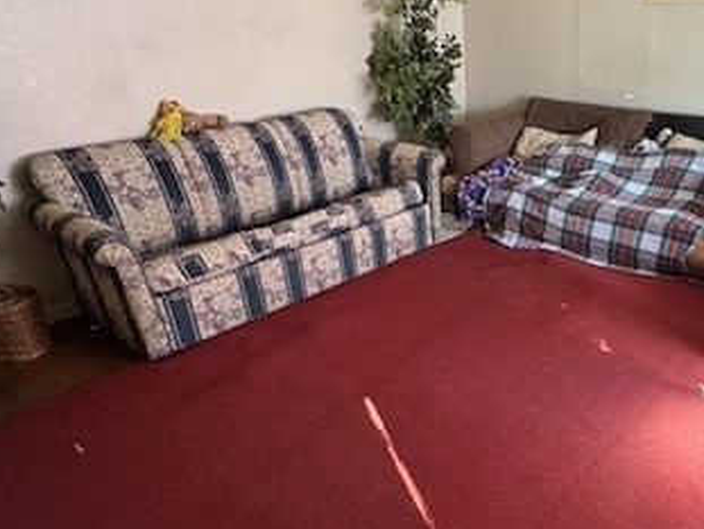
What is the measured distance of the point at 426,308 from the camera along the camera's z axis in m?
2.79

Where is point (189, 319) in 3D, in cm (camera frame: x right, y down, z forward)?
(-63, 24, 267)

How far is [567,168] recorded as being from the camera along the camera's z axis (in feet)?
11.3

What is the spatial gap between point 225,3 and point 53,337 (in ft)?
6.13

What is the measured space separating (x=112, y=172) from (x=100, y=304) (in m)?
0.59

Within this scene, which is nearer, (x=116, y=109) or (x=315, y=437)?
(x=315, y=437)

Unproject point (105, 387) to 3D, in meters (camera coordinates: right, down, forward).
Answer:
(-0.90, 0.49, 2.53)

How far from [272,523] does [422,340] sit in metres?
1.05

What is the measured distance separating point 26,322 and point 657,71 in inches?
141

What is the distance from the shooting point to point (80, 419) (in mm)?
2359

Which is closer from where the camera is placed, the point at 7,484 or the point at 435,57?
the point at 7,484

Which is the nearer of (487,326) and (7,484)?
(7,484)

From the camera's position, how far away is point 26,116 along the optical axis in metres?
2.99

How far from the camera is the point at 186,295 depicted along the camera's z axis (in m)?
2.65

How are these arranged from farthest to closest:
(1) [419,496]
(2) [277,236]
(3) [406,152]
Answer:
1. (3) [406,152]
2. (2) [277,236]
3. (1) [419,496]

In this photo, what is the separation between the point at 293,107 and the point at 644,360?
2534 millimetres

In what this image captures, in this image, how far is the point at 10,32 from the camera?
2.89m

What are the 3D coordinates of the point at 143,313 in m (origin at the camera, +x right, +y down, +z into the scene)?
(-0.76, 0.20, 2.54)

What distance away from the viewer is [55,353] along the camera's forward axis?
290 cm

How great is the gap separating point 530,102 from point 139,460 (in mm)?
3291

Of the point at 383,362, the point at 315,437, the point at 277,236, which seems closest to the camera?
the point at 315,437

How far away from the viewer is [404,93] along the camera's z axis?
12.8 ft

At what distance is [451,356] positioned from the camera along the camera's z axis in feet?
7.88
